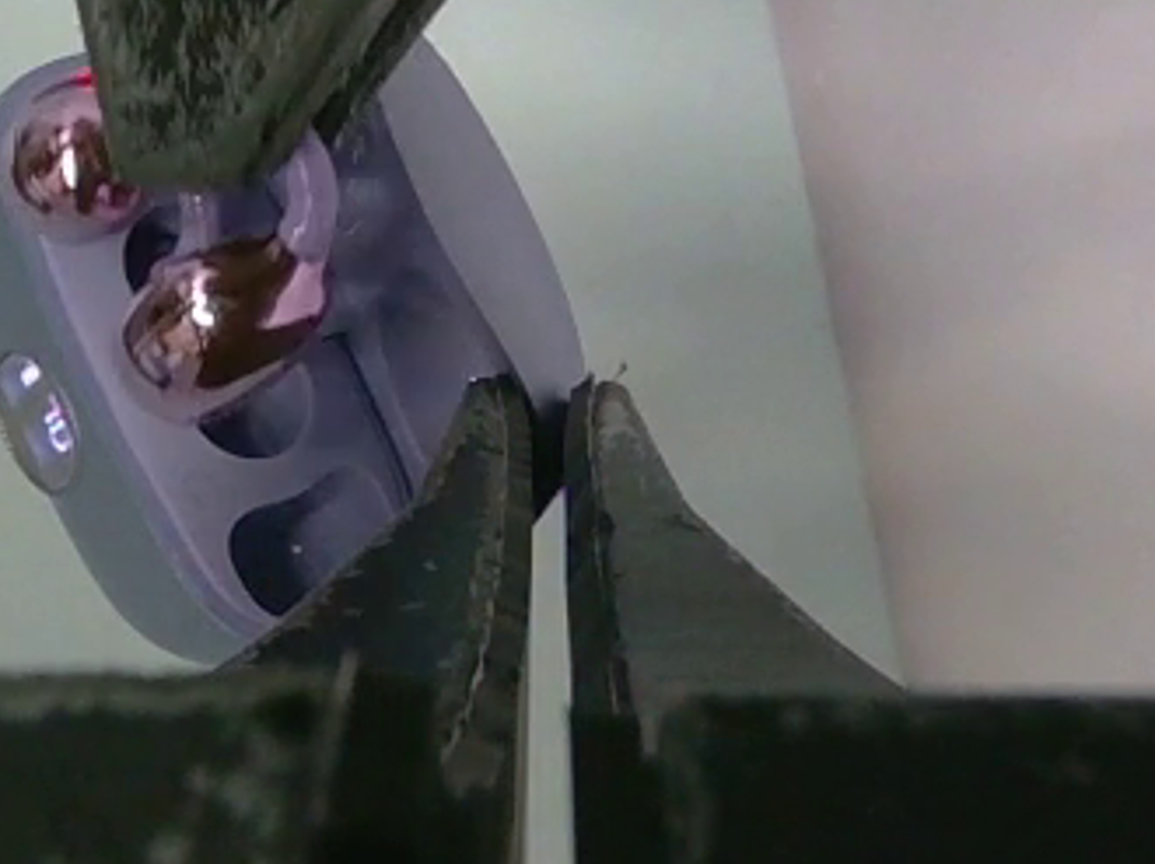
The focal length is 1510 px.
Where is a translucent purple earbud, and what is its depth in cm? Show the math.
Location: (232, 306)
Endpoints: (181, 249), (323, 315)
Apparent size = √((323 − 181)² + (315 − 249)²) = 157 px
Physical size ≈ 1.5 cm
Distance = focal length × physical size ÷ apparent size = 1510 × 1.5 ÷ 157 = 14.4 cm
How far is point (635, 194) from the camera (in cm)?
55.7
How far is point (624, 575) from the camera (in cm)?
9.4
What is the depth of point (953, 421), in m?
0.584
